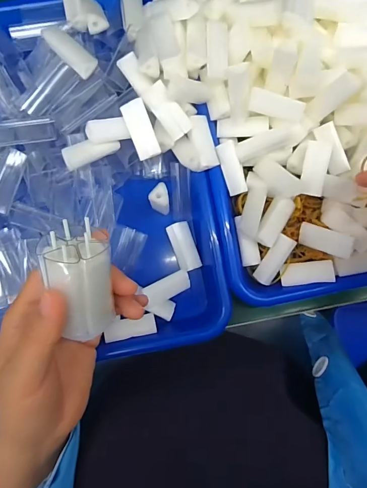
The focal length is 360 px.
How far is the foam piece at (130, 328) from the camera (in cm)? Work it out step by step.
Endpoints: (104, 333), (155, 322)
Real size ≈ 4.7 cm
Apparent size = √((155 - 104)² + (333 - 322)²) = 52 px
Distance from the camera = focal length × real size / apparent size = 360 × 4.7 / 52 = 32.5 cm
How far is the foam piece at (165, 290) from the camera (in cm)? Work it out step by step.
Endpoints: (147, 298), (189, 277)
Real size ≈ 4.1 cm
Apparent size = √((189 - 147)² + (298 - 277)²) = 47 px
Distance from the camera = focal length × real size / apparent size = 360 × 4.1 / 47 = 31.4 cm
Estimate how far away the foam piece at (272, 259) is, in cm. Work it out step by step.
Endpoints: (289, 238), (259, 283)
Real size ≈ 4.7 cm
Apparent size = √((289 - 259)² + (283 - 238)²) = 54 px
Distance from the camera = focal length × real size / apparent size = 360 × 4.7 / 54 = 31.3 cm
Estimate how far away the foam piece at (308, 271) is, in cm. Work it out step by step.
Endpoints: (280, 276), (334, 271)
Real size ≈ 4.8 cm
Apparent size = √((334 - 280)² + (276 - 271)²) = 54 px
Distance from the camera = focal length × real size / apparent size = 360 × 4.8 / 54 = 32.0 cm
